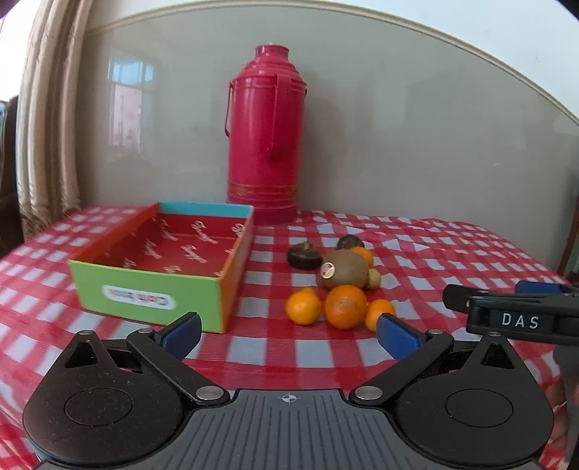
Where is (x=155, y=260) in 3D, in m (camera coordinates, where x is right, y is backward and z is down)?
(-0.182, -0.336, 0.014)

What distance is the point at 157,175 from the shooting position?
60.0 centimetres

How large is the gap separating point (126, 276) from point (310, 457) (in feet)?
0.700

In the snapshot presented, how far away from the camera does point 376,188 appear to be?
0.631m

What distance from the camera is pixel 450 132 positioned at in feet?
1.885

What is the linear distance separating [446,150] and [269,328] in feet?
2.138

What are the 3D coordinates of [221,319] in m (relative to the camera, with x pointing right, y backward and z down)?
(-0.057, -0.218, 0.059)

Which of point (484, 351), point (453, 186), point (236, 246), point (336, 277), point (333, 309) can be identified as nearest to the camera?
point (484, 351)

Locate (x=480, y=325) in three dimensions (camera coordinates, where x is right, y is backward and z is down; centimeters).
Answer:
(9.8, -11.0, 3.9)

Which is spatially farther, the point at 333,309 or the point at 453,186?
the point at 453,186

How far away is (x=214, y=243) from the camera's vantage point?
1.320ft

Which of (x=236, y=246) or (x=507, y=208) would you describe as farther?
(x=507, y=208)

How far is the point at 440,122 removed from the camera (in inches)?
22.24

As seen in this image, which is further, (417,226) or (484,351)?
(417,226)

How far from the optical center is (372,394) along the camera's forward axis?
0.060 metres

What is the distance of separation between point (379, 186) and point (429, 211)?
165 mm

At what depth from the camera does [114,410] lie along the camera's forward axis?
46 millimetres

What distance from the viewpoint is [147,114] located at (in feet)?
1.771

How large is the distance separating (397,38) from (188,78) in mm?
526

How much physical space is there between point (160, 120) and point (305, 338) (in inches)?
23.73

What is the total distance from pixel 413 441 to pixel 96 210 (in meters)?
0.704

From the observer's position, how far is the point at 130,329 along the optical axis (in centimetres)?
21.0

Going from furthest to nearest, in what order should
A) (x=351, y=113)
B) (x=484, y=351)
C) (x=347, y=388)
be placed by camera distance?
(x=351, y=113) > (x=347, y=388) > (x=484, y=351)
